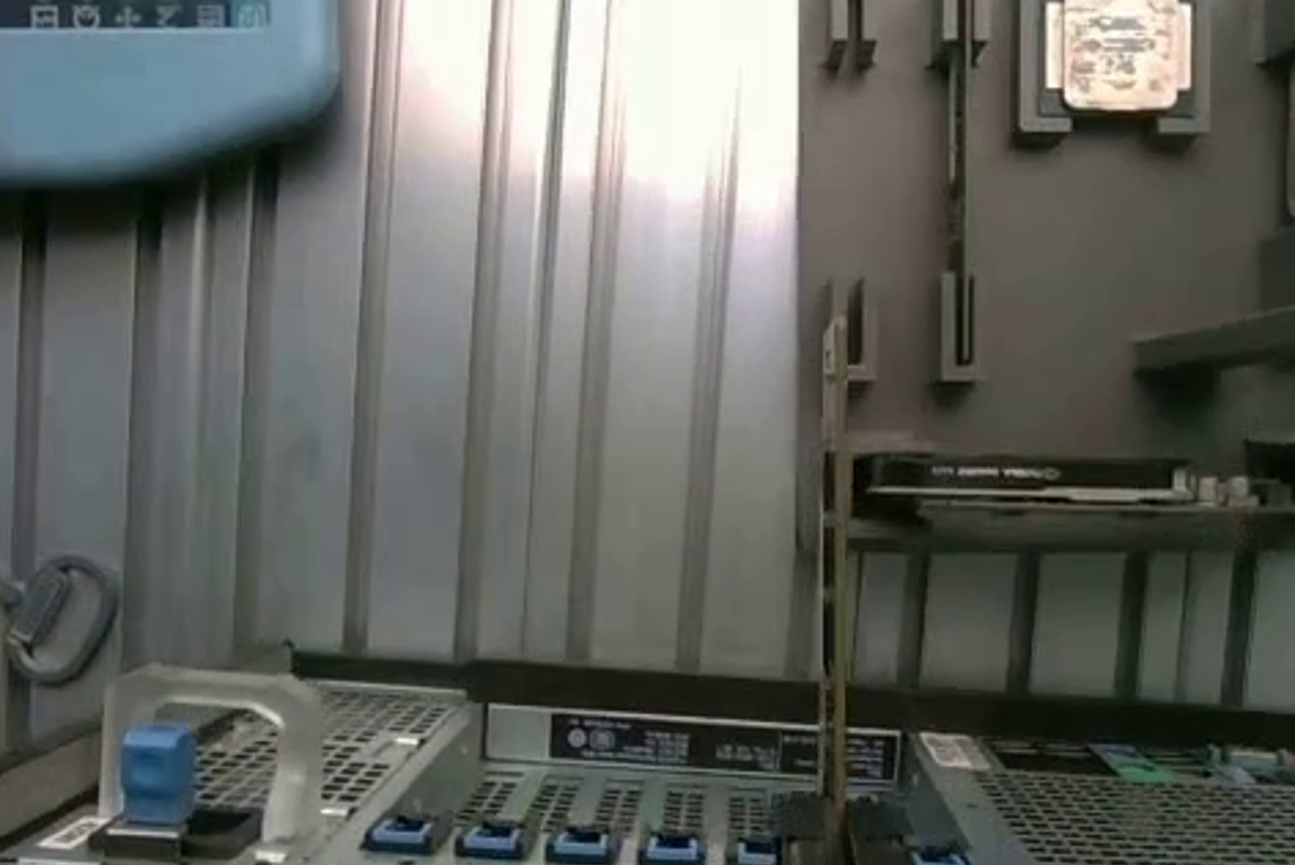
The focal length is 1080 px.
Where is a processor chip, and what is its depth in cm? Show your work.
Pixel: (1123, 56)
Endpoints: (1049, 45), (1189, 45)
Size in pixels = 1189 - 1049 = 140 px
Real size ~ 4.7 cm
Distance = focal length * real size / size in pixels = 1080 * 4.7 / 140 = 36.3 cm
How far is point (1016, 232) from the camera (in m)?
0.373
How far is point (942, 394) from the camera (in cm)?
37.4
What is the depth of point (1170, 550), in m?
0.389
